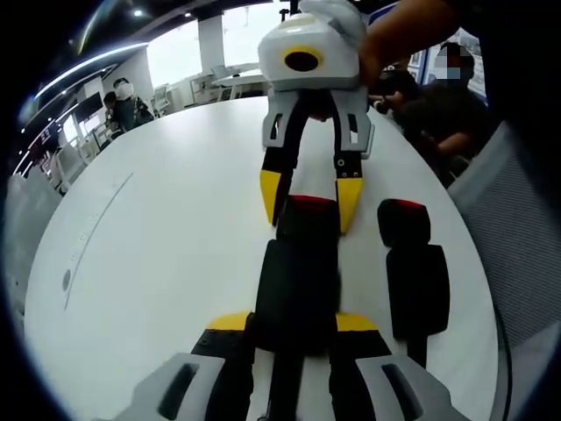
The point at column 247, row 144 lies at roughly 28.6cm from the camera.
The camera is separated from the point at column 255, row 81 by 141.0cm.
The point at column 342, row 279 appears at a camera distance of 14.4cm.
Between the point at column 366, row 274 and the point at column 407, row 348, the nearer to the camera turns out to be the point at column 407, row 348.
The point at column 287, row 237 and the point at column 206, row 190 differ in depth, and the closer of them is the point at column 287, row 237.
